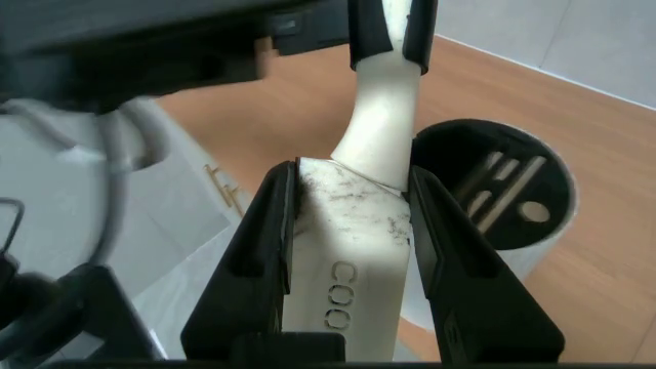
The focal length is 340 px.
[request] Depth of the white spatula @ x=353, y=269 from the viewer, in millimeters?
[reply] about 116 mm
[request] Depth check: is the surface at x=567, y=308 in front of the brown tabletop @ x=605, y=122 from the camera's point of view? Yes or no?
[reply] yes
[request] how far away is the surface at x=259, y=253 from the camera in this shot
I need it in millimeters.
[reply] about 88 mm
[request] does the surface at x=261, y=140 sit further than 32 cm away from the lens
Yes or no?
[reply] yes
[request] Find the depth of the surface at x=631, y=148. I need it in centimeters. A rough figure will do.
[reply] about 53 cm
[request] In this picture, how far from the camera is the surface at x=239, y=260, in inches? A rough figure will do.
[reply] about 3 in
